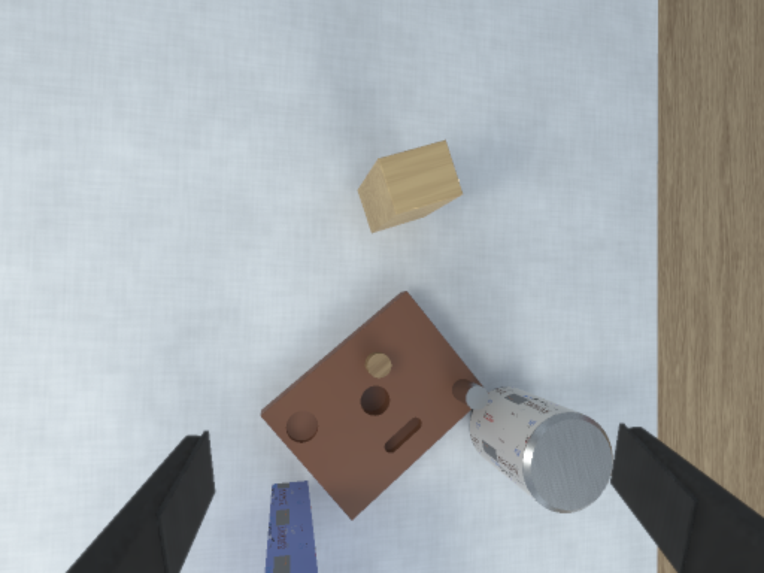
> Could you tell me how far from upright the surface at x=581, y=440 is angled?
about 90°
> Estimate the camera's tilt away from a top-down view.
about 11°
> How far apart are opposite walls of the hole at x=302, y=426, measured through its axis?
about 3 cm
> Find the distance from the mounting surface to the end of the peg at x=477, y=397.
about 3 cm
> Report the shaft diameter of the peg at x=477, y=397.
about 2 cm
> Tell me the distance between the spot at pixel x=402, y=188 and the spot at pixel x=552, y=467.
about 23 cm
